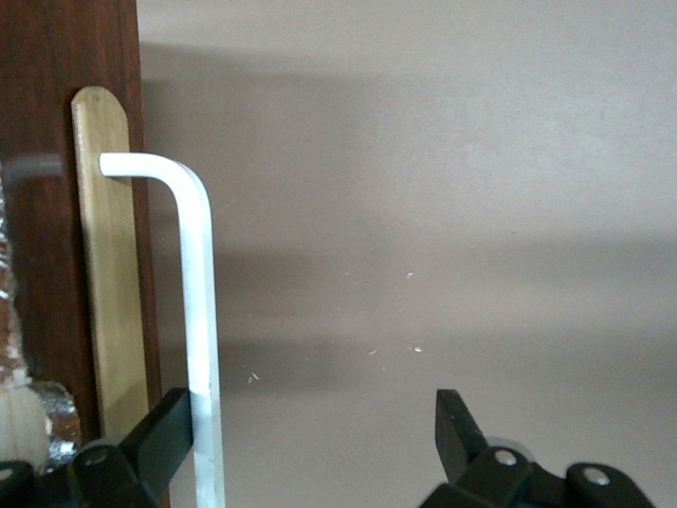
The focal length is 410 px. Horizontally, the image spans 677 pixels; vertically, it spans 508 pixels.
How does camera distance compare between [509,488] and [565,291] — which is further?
[565,291]

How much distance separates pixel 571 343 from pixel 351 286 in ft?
0.54

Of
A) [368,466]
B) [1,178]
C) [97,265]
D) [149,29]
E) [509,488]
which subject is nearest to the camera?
[509,488]

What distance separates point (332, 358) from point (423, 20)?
23.8 centimetres

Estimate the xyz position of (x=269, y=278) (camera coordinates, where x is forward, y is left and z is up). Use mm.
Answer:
(291, 52, -14)

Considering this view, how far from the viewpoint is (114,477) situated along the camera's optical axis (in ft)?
0.31

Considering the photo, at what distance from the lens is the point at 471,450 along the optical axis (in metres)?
0.11

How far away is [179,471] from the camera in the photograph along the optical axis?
1.028ft

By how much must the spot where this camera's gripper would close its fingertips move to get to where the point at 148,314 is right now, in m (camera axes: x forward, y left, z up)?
(0.003, 0.069, 0.039)

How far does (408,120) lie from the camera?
0.903ft

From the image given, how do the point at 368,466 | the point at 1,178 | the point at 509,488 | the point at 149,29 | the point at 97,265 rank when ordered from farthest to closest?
the point at 368,466 > the point at 149,29 > the point at 97,265 > the point at 1,178 > the point at 509,488

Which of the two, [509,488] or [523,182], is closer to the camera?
[509,488]

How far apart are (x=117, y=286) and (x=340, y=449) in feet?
0.73

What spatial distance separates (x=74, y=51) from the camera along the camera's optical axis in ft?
0.44

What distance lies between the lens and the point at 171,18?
10.58 inches

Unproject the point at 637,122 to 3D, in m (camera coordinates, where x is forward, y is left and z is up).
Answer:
(0.272, -0.198, 0.091)

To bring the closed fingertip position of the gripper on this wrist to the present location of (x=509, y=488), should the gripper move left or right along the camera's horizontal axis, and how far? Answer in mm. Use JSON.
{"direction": "right", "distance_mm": 49}

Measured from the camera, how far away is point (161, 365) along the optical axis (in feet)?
0.99

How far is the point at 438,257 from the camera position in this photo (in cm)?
28.7

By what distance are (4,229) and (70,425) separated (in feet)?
0.21

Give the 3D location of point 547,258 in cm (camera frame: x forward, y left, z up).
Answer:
(28.5, -14.4, 0.0)

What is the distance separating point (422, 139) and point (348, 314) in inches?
5.19

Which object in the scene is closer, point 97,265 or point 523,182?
point 97,265

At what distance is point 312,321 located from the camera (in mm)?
295

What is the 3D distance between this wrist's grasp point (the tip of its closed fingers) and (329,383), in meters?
0.14

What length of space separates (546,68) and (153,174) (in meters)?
0.26

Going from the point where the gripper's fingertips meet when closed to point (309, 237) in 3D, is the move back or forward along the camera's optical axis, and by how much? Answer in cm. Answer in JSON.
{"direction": "forward", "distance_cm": 12.3}
